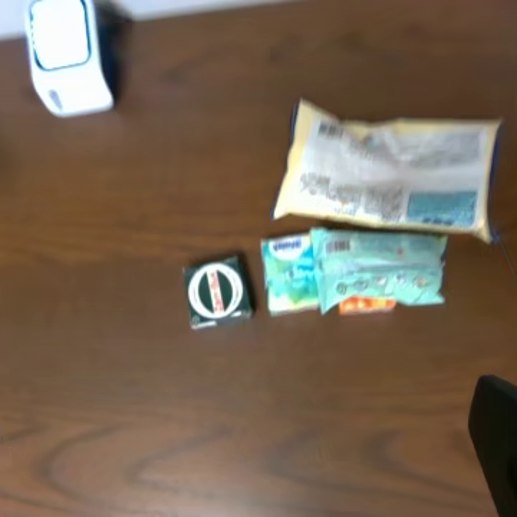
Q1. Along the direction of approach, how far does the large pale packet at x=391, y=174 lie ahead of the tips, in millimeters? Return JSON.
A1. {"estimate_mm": 394}

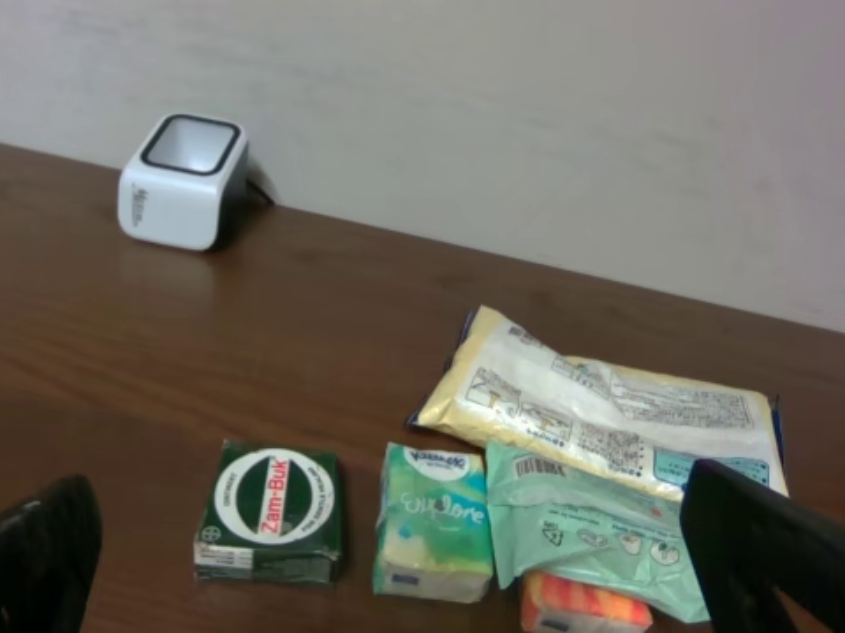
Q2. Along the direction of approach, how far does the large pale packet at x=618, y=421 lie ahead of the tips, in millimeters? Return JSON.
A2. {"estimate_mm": 214}

